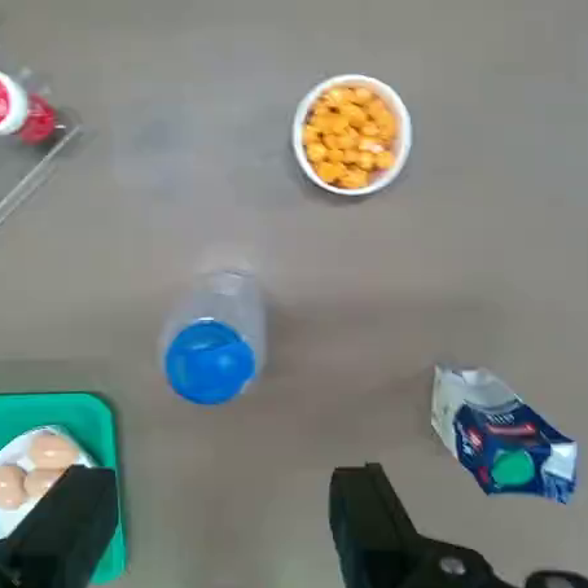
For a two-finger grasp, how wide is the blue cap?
Approximately 6.2 centimetres.
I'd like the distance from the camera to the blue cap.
Approximately 36.3 centimetres.
